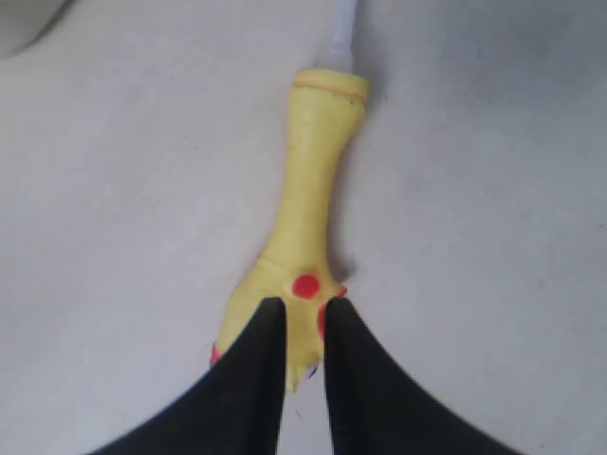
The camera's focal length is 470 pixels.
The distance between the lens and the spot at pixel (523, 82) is 0.244 m.
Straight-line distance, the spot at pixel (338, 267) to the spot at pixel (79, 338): 0.137 m.
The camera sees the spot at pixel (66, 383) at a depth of 0.239 m.
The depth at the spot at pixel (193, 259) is 0.242 m.
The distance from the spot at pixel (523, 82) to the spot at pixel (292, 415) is 0.209 m.
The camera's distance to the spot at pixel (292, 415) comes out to 0.242 m.
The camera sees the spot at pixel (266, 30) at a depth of 0.247 m.
